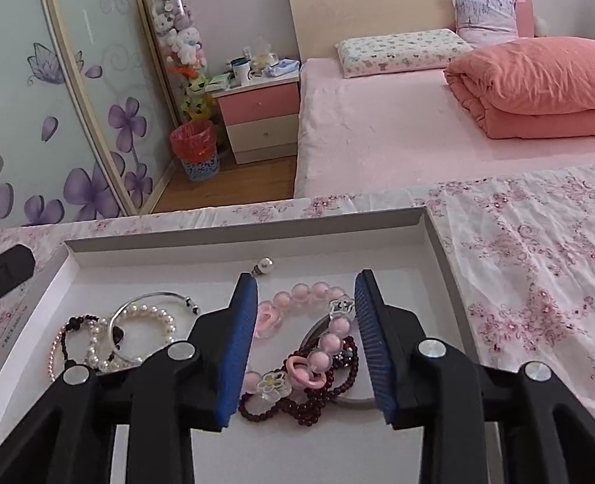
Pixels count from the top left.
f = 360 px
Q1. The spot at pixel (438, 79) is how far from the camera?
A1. about 1.32 meters

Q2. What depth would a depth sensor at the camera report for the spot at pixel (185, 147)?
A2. about 1.82 meters

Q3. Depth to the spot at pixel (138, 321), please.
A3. about 0.25 meters

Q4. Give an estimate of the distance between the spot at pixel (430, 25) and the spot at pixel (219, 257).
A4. about 2.00 meters

